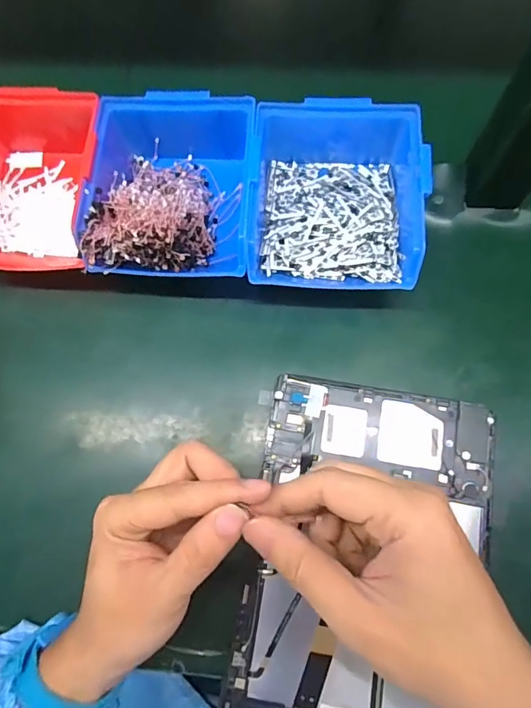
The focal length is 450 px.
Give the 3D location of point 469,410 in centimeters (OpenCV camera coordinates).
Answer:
(14.0, 3.8, 30.8)

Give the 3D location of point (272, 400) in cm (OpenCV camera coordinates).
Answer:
(0.5, 3.3, 31.7)

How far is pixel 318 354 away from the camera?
0.347m

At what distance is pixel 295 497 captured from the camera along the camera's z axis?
0.211 meters

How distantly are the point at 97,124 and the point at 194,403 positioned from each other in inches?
8.83

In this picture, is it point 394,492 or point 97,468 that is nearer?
point 394,492

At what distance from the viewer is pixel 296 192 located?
14.84 inches

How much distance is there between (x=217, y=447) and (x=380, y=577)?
6.57 inches

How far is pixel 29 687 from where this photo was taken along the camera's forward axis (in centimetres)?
24.5

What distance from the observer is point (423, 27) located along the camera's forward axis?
3.037 ft

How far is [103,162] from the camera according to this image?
0.344 m

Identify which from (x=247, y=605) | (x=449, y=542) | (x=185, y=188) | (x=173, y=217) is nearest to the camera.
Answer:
(x=449, y=542)

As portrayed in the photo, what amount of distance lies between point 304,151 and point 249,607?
0.353m

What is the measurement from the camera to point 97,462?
0.345 metres

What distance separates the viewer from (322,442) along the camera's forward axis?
30.8 centimetres

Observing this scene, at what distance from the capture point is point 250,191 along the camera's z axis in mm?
316

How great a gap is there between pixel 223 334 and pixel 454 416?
180mm

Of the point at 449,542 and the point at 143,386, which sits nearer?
the point at 449,542

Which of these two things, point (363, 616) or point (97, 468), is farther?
point (97, 468)

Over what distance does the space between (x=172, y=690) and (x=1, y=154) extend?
1.614 feet

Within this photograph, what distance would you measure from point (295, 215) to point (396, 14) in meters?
0.851

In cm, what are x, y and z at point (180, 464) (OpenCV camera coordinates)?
(-4.8, 6.2, 25.3)

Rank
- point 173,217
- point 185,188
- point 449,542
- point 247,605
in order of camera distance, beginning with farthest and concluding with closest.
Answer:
point 185,188
point 173,217
point 247,605
point 449,542
